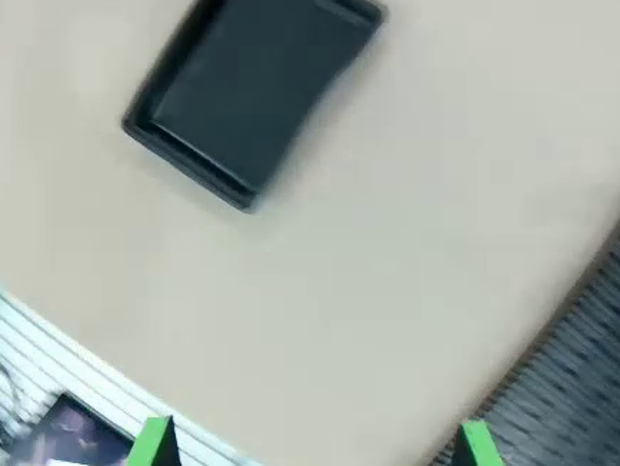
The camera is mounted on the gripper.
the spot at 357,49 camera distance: 369 mm
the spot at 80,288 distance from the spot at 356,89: 319 mm
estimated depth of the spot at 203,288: 447 mm
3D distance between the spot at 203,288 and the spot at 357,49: 241 mm
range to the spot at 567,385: 379 mm
